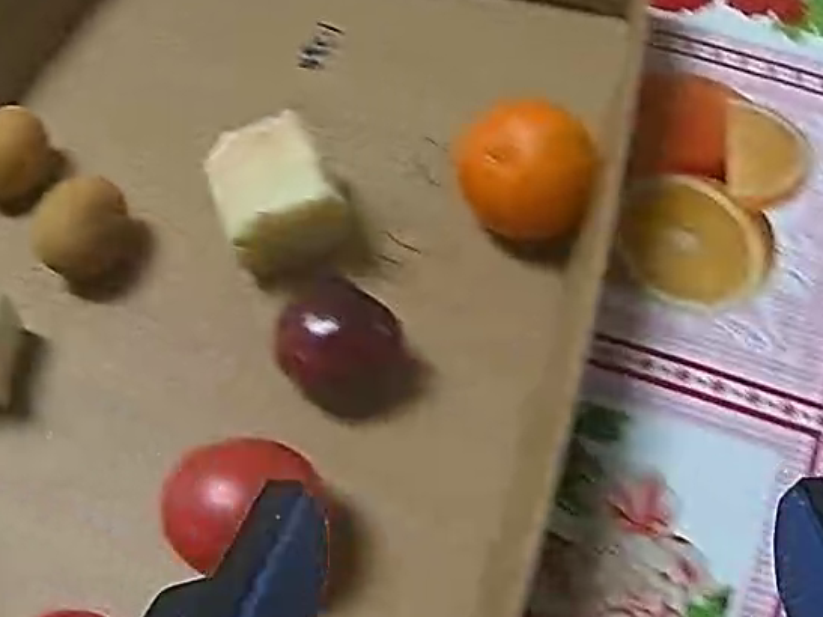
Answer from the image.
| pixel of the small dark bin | can't see any small dark bin |
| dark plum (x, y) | (340, 342) |
